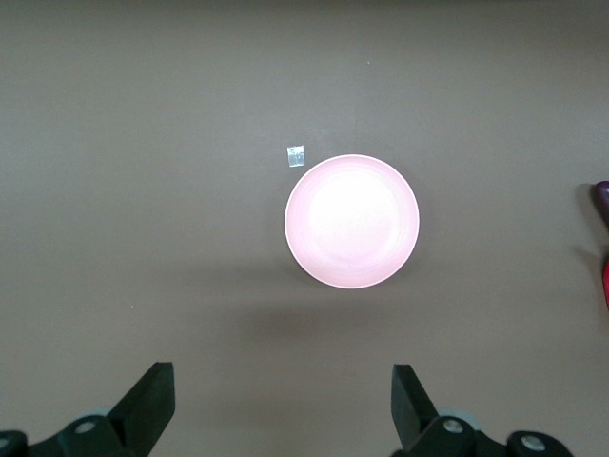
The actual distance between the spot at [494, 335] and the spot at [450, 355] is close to 3.0 in.
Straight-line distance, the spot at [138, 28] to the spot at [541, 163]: 25.0 in.
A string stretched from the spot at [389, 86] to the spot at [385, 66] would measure 1.2 in.
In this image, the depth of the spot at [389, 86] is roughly 21.5 in.
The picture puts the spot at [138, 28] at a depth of 21.1 in.
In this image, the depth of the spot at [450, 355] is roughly 23.2 in.
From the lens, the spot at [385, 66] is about 21.3 in away.
